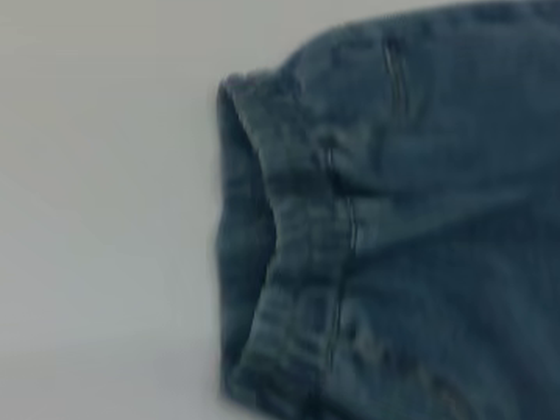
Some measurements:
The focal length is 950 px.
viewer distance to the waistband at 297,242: 536 mm.
